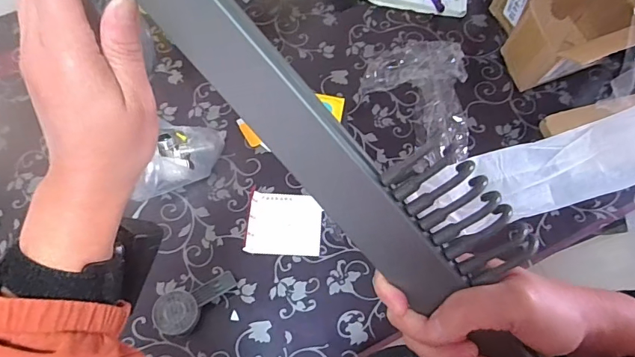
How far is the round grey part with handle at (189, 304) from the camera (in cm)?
61.6
